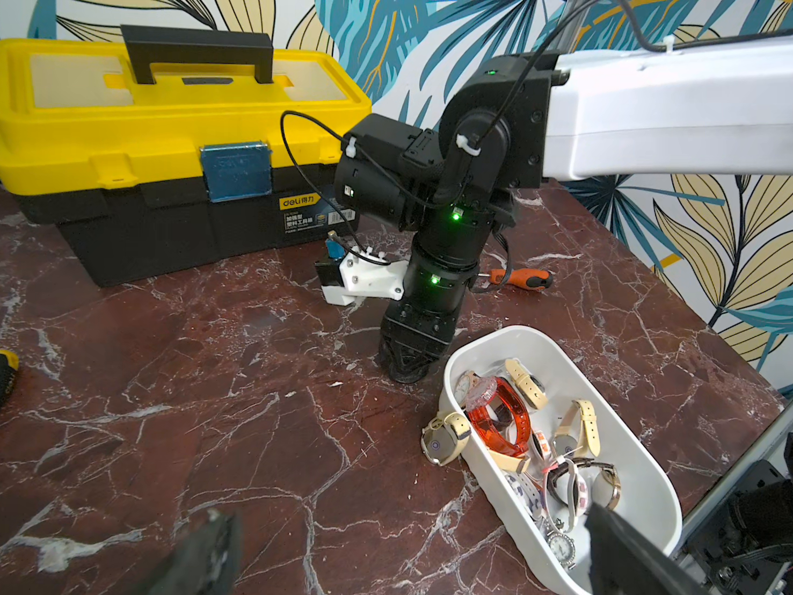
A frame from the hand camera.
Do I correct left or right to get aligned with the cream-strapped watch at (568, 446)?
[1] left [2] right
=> 2
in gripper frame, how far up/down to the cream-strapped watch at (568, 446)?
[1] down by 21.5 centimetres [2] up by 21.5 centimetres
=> 1
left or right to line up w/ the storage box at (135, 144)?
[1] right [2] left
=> 2
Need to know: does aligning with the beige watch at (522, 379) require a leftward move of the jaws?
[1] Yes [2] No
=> 2
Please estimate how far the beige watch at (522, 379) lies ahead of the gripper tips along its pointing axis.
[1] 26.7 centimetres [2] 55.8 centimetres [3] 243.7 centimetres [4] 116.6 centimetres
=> 1
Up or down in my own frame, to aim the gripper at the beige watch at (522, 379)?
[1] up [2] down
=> 2
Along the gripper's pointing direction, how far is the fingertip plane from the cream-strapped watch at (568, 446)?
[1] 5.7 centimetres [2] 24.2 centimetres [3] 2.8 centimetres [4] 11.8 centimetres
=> 2
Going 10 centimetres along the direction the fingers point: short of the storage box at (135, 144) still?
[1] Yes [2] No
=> 1
